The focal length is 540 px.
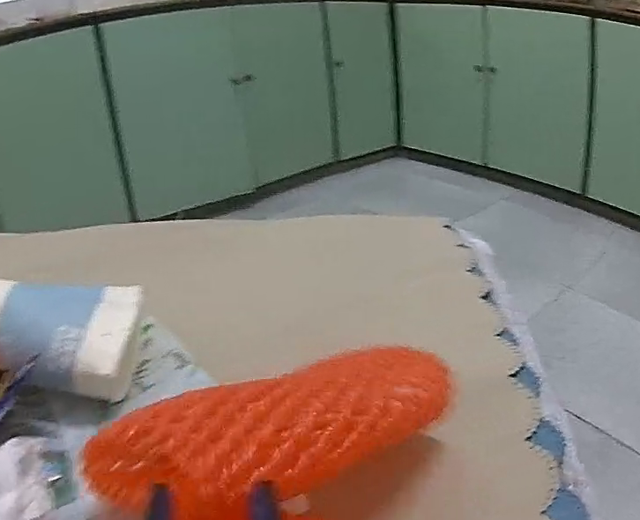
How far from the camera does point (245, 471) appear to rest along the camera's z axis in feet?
0.401

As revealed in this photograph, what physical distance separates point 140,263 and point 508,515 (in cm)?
29.9

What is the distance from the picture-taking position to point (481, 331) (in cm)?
27.9

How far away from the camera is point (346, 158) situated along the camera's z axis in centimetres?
235.1

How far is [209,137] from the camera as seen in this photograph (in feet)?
6.011

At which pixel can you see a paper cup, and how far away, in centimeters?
(62, 327), 21.1 centimeters

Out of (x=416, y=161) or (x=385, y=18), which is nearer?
(x=385, y=18)

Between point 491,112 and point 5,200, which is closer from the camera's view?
point 5,200

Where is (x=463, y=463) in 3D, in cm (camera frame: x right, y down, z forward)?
(5.9, 7.7, 19.8)

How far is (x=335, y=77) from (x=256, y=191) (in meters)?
0.604

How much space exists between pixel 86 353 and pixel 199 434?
100 millimetres

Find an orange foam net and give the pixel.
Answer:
[282, 419]

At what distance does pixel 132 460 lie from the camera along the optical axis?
123 millimetres

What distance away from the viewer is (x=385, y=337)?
279 mm

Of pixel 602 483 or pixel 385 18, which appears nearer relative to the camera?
pixel 602 483

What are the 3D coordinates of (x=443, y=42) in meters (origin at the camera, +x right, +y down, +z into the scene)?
(0.562, -0.946, 2.180)

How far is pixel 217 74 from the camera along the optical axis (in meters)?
1.782

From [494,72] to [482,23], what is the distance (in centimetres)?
20.9

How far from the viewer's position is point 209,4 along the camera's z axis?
5.526ft
